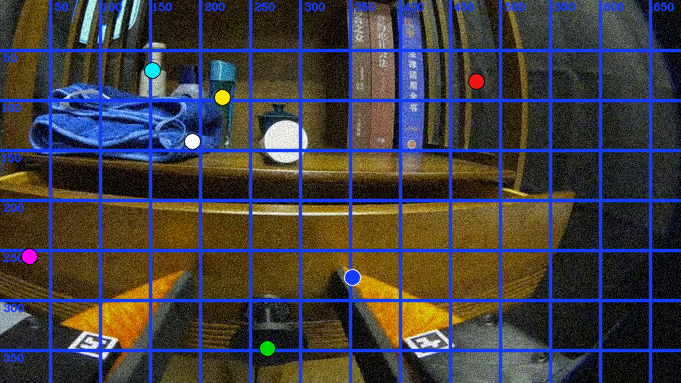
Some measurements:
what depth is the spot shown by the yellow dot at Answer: 37.4 centimeters
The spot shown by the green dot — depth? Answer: 11.3 centimeters
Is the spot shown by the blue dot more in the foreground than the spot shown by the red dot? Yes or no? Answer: yes
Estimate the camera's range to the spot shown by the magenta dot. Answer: 9.9 centimeters
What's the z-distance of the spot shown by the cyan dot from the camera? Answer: 33.5 centimeters
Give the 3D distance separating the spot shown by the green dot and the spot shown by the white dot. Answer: 20.1 centimeters
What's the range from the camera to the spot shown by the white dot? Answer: 22.5 centimeters
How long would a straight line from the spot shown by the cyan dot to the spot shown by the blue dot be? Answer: 42.9 centimeters
